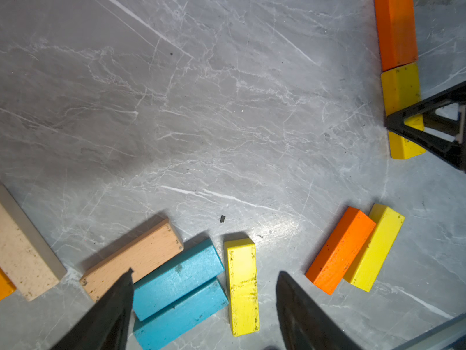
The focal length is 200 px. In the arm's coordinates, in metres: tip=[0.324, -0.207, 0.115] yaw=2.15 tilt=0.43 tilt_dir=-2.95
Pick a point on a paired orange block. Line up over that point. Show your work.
Paired orange block: at (340, 250)
Going straight down, the gripper lands at: (189, 219)
Offset right in the picture ~ 0.161 m
Offset up in the picture ~ -0.036 m
Picture right, in the arm's axes = (cos(yaw), sin(yaw)) = (cos(2.15), sin(2.15)) = (-0.547, 0.837)
Picture up, in the arm's axes = (-sin(yaw), cos(yaw)) = (-0.837, -0.547)
Move = offset right * picture right + offset up * picture up = 0.161 * (-0.547, 0.837) + (-0.036) * (-0.837, -0.547) = (-0.058, 0.154) m
New position = tip + move = (0.324, -0.207) + (-0.058, 0.154) = (0.266, -0.053) m
Length of the move = sqrt((-0.058)**2 + 0.154**2) = 0.165 m
Lined up before the move (within 0.02 m)? 0.165 >= 0.02, so no
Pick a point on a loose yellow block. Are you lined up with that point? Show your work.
Loose yellow block: at (243, 288)
Going straight down, the gripper lands at: (189, 219)
Offset right in the picture ~ 0.053 m
Offset up in the picture ~ -0.066 m
Picture right, in the arm's axes = (cos(yaw), sin(yaw)) = (cos(2.15), sin(2.15)) = (-0.547, 0.837)
Picture up, in the arm's axes = (-sin(yaw), cos(yaw)) = (-0.837, -0.547)
Move = offset right * picture right + offset up * picture up = 0.053 * (-0.547, 0.837) + (-0.066) * (-0.837, -0.547) = (0.026, 0.080) m
New position = tip + move = (0.324, -0.207) + (0.026, 0.080) = (0.350, -0.127) m
Length of the move = sqrt(0.026**2 + 0.080**2) = 0.084 m
Lined up (within 0.02 m)? 0.084 >= 0.02, so no
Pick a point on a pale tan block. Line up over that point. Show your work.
Pale tan block: at (9, 242)
Going straight down, the gripper lands at: (189, 219)
Offset right in the picture ~ -0.145 m
Offset up in the picture ~ -0.006 m
Picture right, in the arm's axes = (cos(yaw), sin(yaw)) = (cos(2.15), sin(2.15)) = (-0.547, 0.837)
Picture up, in the arm's axes = (-sin(yaw), cos(yaw)) = (-0.837, -0.547)
Move = offset right * picture right + offset up * picture up = -0.145 * (-0.547, 0.837) + (-0.006) * (-0.837, -0.547) = (0.084, -0.118) m
New position = tip + move = (0.324, -0.207) + (0.084, -0.118) = (0.408, -0.325) m
Length of the move = sqrt(0.084**2 + (-0.118)**2) = 0.145 m
Lined up before the move (within 0.02 m)? 0.145 >= 0.02, so no
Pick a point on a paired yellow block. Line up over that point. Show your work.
Paired yellow block: at (374, 246)
Going straight down, the gripper lands at: (189, 219)
Offset right in the picture ~ 0.205 m
Offset up in the picture ~ -0.036 m
Picture right, in the arm's axes = (cos(yaw), sin(yaw)) = (cos(2.15), sin(2.15)) = (-0.547, 0.837)
Picture up, in the arm's axes = (-sin(yaw), cos(yaw)) = (-0.837, -0.547)
Move = offset right * picture right + offset up * picture up = 0.205 * (-0.547, 0.837) + (-0.036) * (-0.837, -0.547) = (-0.082, 0.191) m
New position = tip + move = (0.324, -0.207) + (-0.082, 0.191) = (0.242, -0.016) m
Length of the move = sqrt((-0.082)**2 + 0.191**2) = 0.208 m
Lined up before the move (within 0.02 m)? 0.208 >= 0.02, so no
